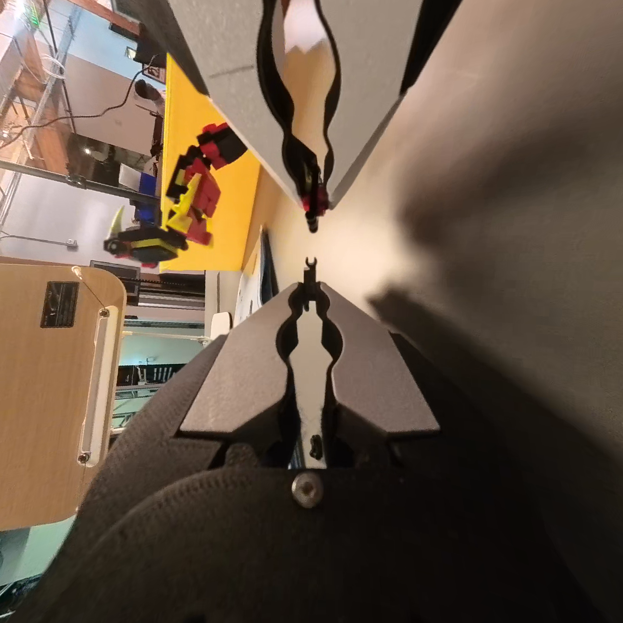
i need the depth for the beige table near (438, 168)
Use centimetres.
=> The depth of the beige table near (438, 168) is 11.1 centimetres.
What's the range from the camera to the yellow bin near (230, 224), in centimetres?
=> The camera sees the yellow bin near (230, 224) at a depth of 34.0 centimetres.
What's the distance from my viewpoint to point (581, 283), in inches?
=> The range from the camera to point (581, 283) is 2.8 inches.
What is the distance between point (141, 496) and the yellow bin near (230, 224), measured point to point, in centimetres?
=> Between point (141, 496) and the yellow bin near (230, 224), the distance is 33.2 centimetres.
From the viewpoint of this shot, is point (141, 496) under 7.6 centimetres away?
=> Yes
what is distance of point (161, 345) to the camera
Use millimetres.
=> The camera is separated from point (161, 345) by 4194 millimetres.
